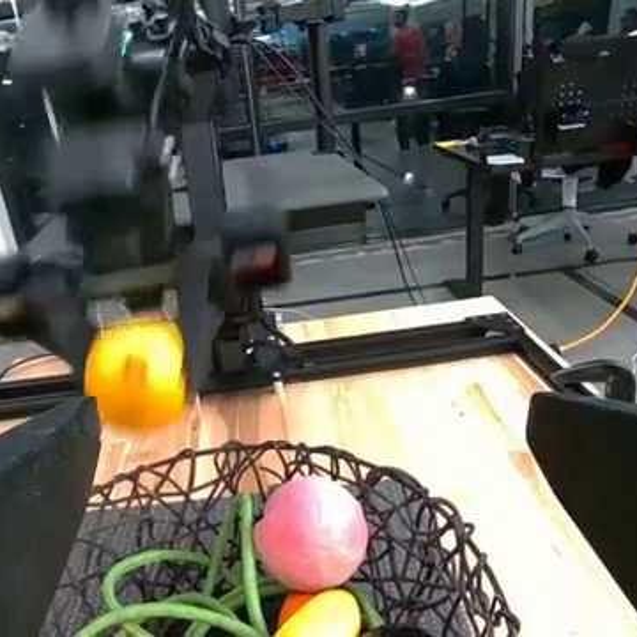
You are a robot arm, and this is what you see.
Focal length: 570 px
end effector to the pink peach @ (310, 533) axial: 19.7 cm
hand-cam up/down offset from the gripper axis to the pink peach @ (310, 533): 20.1 cm down
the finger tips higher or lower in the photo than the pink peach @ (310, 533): higher
